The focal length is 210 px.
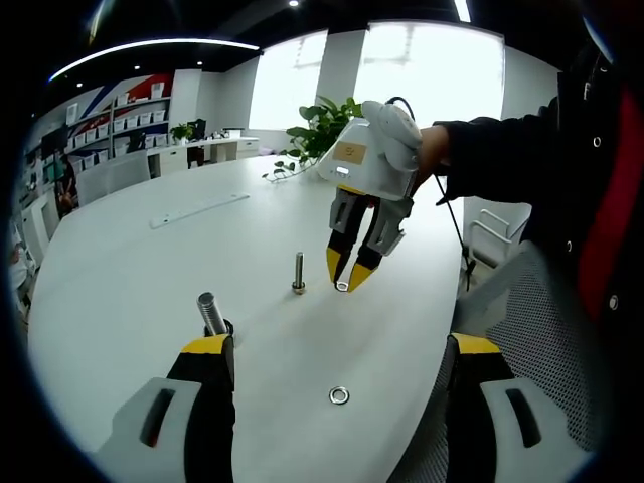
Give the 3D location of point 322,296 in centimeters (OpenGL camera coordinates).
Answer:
(-1.5, -6.8, -28.4)

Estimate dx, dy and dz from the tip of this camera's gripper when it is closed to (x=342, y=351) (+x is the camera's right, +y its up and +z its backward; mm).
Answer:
(6, -57, -97)

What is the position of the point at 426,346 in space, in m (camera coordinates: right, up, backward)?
(0.115, -0.126, -0.228)

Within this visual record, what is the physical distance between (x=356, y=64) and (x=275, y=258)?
2712mm

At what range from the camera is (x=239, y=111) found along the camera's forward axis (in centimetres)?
320.1

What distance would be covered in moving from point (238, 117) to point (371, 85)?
2.700 metres

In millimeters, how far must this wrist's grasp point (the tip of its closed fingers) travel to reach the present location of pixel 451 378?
66

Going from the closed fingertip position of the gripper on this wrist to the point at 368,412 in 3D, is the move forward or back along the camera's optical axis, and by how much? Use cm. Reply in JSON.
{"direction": "forward", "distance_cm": 3.8}

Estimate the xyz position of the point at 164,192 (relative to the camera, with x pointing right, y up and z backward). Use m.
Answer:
(-0.581, 0.184, -0.544)

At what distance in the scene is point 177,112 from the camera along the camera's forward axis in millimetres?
2638

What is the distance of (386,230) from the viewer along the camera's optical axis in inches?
8.32

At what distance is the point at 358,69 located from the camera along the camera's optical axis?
74.75 inches

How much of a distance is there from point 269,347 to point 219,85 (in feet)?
17.438

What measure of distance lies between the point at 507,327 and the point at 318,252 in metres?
0.319

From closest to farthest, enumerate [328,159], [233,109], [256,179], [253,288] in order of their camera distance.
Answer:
1. [328,159]
2. [253,288]
3. [256,179]
4. [233,109]

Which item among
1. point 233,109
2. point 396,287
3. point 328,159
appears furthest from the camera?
point 233,109

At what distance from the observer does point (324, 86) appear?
2.185 m

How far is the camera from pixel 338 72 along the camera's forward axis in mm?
2018

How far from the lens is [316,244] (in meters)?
0.401

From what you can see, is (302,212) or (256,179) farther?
(256,179)

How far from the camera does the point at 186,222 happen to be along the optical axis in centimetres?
39.8

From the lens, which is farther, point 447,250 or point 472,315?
point 447,250

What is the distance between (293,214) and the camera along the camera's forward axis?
0.505 meters

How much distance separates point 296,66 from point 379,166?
139.71 inches

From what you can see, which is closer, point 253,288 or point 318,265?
point 253,288

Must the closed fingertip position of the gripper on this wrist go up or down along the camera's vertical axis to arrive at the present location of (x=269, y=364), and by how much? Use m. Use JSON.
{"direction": "down", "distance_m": 0.061}

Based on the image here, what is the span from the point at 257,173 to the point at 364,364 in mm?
843
